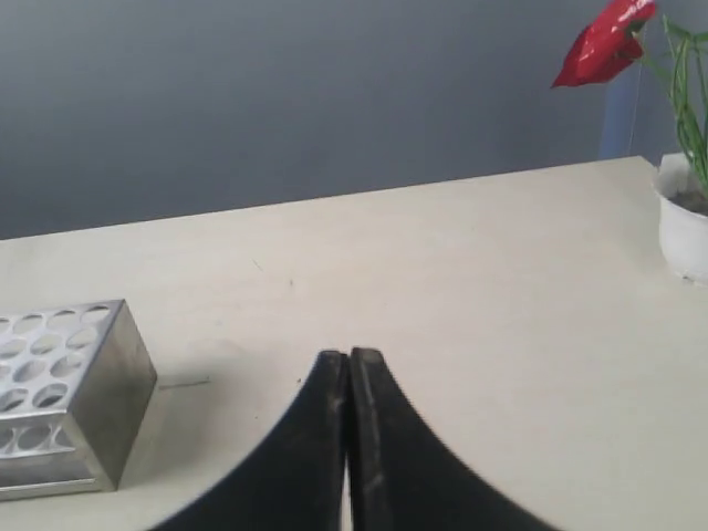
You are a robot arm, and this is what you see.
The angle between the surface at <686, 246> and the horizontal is 80°.
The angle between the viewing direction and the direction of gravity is 55°.
